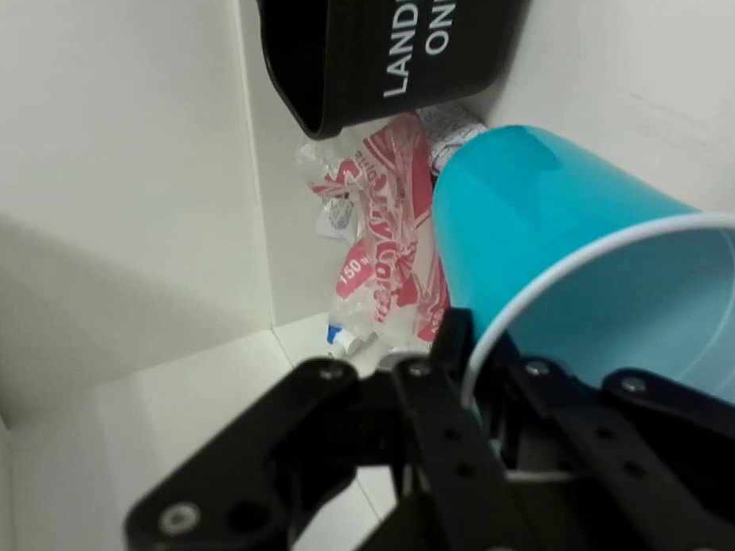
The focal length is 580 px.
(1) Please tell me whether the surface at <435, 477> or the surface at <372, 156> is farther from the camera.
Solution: surface at <372, 156>
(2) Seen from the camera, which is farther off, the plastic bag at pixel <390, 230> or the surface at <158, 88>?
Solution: surface at <158, 88>
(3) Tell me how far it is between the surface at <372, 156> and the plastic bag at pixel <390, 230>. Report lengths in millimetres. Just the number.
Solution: 71
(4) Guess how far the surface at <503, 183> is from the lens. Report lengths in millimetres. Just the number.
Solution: 177
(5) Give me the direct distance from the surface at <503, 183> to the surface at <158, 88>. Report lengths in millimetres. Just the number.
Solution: 534
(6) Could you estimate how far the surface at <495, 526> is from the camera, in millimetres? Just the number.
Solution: 74
